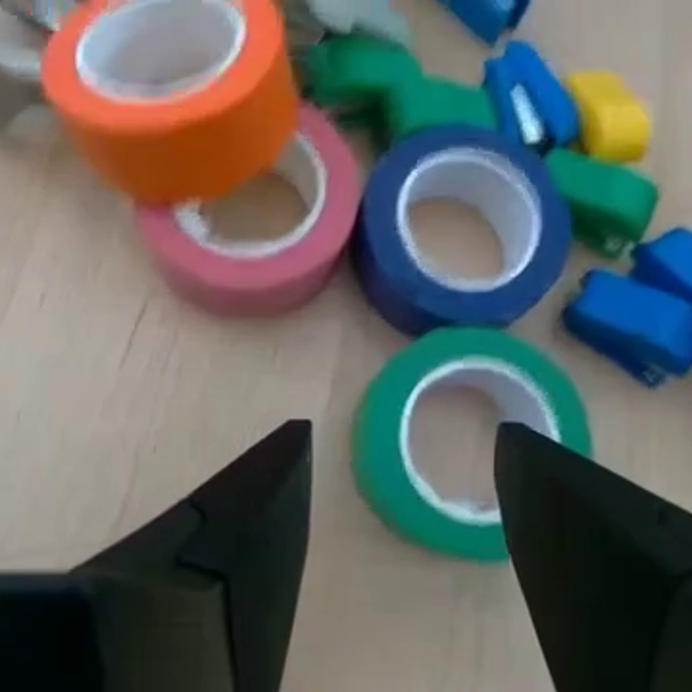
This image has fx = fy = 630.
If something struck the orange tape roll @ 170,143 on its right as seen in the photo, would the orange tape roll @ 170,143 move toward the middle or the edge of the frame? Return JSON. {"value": "the edge"}
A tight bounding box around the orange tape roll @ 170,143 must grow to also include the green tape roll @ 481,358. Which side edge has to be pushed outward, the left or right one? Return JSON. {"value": "right"}
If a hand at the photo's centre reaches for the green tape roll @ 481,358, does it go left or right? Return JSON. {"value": "right"}
